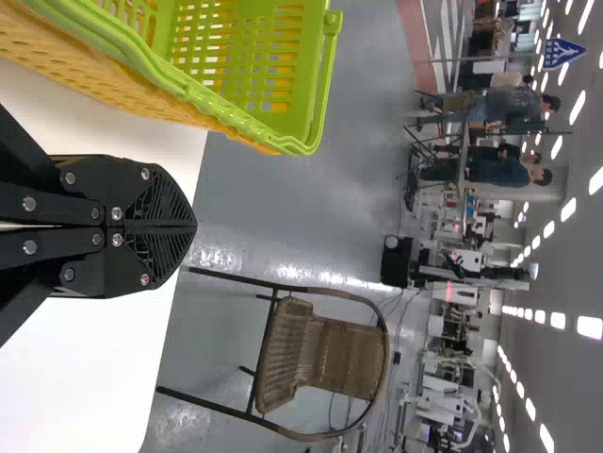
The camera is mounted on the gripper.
1. Please report the distance between the lens and the point at x=325, y=403.
Looks like 3.16 m.
2. Please tell me whether the point at x=266, y=251 or the point at x=196, y=244 is farther from the camera.
The farther one is the point at x=266, y=251.
3. Looking at this photo, what's the depth of the point at x=264, y=167?
The point at x=264, y=167 sits about 1.92 m away.
4. I'd like the distance from the camera to the point at x=212, y=336.
It's about 1.69 m away.
5. Compute the depth of the point at x=262, y=209 in camera coordinates.
1.94 m from the camera.
6. Looking at this photo, what's the depth of the point at x=187, y=411?
It's 1.60 m away.
